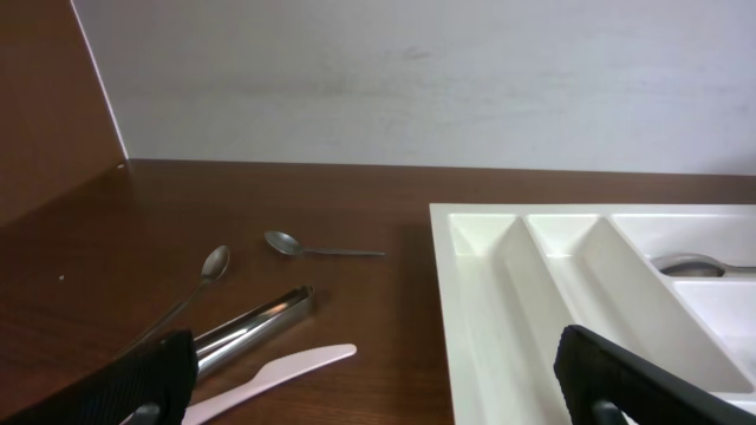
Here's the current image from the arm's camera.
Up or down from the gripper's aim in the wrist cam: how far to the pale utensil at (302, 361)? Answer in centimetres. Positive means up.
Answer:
-16.1
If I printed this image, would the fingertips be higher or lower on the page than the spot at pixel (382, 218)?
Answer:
lower
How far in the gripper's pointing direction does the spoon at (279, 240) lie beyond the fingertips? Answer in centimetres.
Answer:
29.5
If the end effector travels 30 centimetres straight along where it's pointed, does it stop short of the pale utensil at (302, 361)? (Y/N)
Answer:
N
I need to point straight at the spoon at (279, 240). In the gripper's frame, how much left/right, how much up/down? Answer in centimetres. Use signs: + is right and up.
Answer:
(-11.0, -14.0)
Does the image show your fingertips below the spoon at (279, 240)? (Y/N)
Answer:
Y
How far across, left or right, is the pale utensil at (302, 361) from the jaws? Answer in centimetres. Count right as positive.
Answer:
-5.8
